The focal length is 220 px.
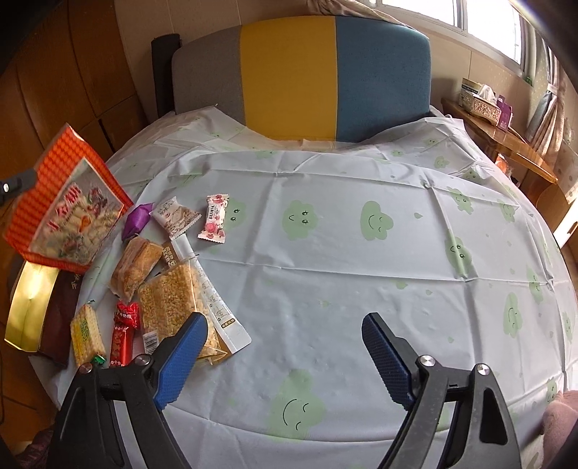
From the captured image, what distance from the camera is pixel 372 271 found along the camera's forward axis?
22.6cm

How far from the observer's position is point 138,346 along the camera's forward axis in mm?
185

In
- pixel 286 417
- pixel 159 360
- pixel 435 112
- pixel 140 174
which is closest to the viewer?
pixel 159 360

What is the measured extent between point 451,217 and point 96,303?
0.530 metres

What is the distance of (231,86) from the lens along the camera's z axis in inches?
28.04

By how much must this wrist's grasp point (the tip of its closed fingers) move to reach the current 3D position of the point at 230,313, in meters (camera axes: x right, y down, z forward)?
(-0.052, 0.023, 0.075)

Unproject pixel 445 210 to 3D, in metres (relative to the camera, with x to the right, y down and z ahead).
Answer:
(0.245, -0.063, 0.267)

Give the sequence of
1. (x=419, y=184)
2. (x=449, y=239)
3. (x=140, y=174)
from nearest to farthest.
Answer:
(x=449, y=239) → (x=419, y=184) → (x=140, y=174)

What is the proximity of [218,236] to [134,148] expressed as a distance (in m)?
0.629

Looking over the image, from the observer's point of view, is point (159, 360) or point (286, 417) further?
point (286, 417)

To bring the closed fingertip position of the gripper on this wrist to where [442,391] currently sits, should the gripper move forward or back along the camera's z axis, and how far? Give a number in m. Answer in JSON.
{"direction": "back", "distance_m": 0.081}

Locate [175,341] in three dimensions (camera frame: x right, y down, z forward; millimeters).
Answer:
(-46, 38, 82)

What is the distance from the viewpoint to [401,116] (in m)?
0.641

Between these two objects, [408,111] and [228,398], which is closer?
[228,398]

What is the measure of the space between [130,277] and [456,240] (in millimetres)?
414

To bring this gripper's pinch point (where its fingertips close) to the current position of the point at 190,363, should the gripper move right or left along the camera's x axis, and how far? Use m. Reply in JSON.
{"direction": "left", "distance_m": 0.043}

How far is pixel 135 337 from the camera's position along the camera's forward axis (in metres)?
0.191

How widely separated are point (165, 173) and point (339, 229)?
33.8 centimetres

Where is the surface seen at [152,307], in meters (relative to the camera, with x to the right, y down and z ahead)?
(-0.131, 0.055, 0.190)

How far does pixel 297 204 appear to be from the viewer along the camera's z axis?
0.294 m

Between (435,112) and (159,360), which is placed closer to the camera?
(159,360)

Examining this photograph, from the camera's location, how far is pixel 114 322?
20.2cm

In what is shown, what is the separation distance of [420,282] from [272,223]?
7.55 inches

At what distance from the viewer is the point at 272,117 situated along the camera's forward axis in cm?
77.7

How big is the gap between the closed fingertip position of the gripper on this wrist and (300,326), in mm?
77

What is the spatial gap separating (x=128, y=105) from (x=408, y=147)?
1569 millimetres

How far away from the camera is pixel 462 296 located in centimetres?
19.1
